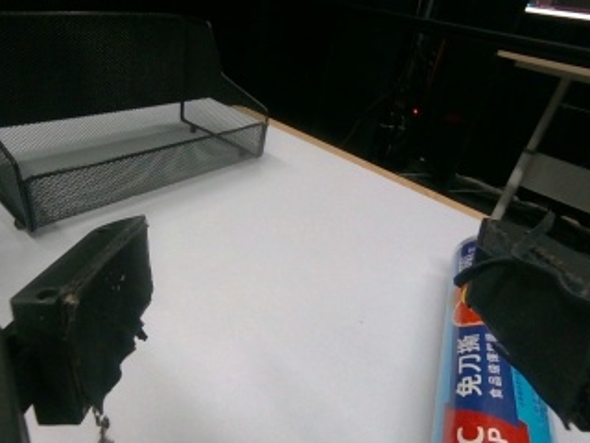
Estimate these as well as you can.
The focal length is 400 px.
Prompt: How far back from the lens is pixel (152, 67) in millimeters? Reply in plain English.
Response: Maybe 520 millimeters.

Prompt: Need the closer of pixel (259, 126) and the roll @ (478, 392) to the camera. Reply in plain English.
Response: Closer: the roll @ (478, 392)

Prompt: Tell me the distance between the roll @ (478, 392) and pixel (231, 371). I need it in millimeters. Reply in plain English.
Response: Approximately 148 millimeters.

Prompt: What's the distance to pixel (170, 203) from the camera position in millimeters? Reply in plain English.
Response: Its depth is about 427 millimeters.

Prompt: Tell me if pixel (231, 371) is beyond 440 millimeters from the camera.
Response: no

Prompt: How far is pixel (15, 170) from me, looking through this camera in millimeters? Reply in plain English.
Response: 298 millimeters from the camera.

